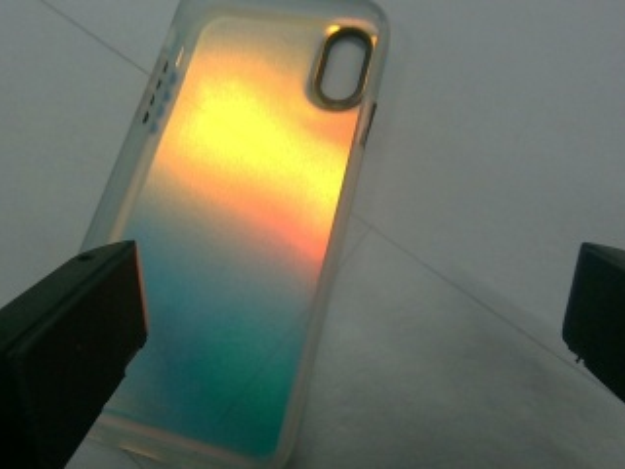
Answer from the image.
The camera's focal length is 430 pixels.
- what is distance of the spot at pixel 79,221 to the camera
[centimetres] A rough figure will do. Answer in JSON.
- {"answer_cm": 14}
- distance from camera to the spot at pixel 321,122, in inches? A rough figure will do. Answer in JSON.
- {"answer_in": 5}
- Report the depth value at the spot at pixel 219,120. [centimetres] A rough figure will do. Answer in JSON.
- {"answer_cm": 14}
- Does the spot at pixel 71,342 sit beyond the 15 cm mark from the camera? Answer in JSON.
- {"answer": false}
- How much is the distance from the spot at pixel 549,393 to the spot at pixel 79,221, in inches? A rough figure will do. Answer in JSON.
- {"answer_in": 6}
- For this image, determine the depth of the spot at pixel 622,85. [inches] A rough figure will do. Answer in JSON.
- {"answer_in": 5}
